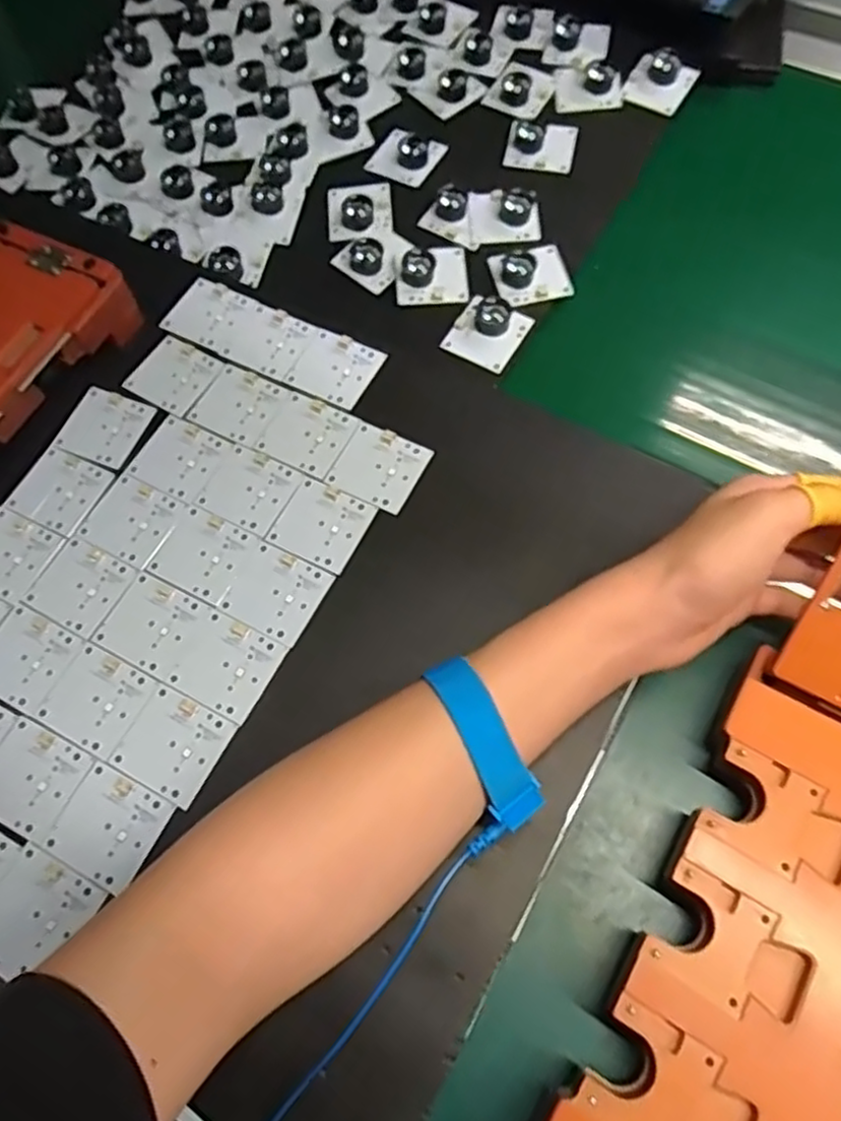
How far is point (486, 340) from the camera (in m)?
0.446
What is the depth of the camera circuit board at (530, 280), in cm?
47.2
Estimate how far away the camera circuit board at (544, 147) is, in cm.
51.5
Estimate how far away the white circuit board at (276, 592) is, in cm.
36.4
